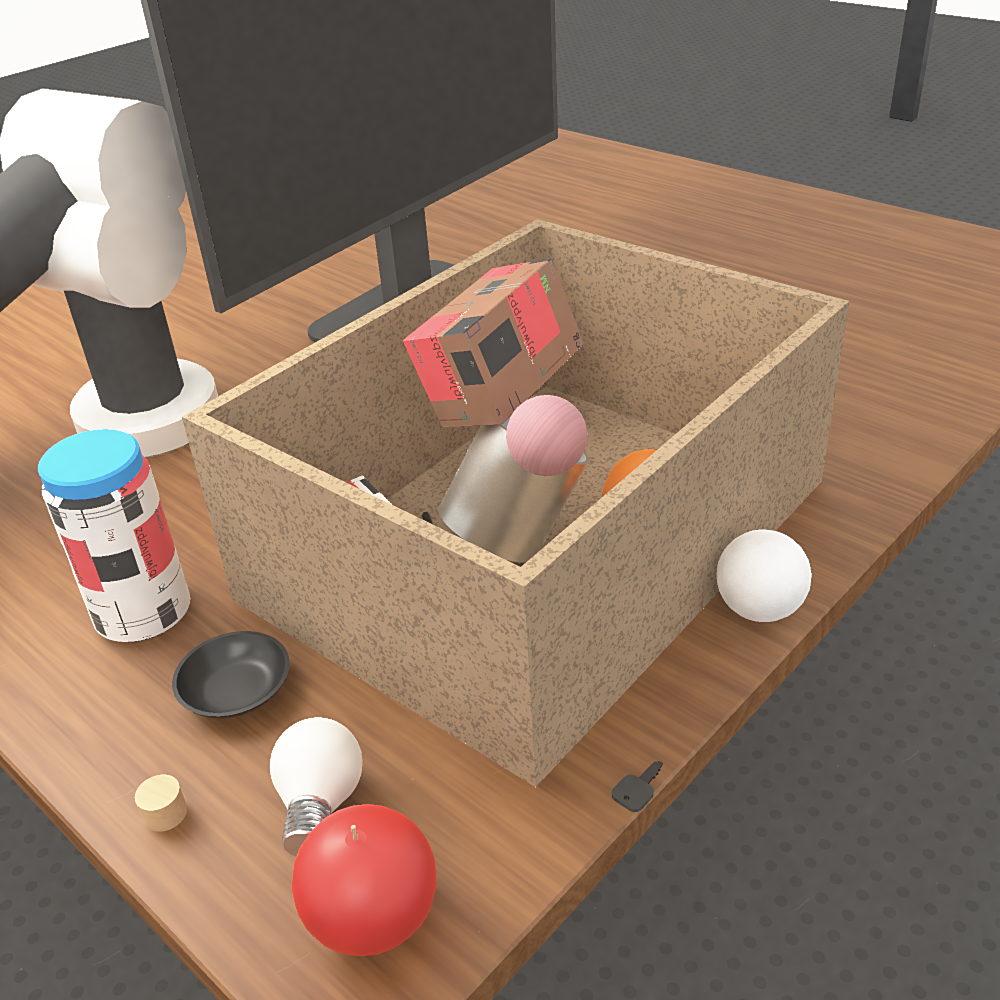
### If I'm looking through this camera, how far away is the bowl at pixel <231, 674>?
77.0 cm

### What's the camera depth reading for the key at pixel <636, 789>?
67.2 cm

### How far is the jar at pixel <114, 534> from me, looking through this camera?
74.3 cm

### From where the camera stands, is pixel <34, 858> or the bulb at pixel <313, 774> closer?
the bulb at pixel <313, 774>

### how much farther is pixel <613, 154> compared to pixel <164, 559>
79.7 cm

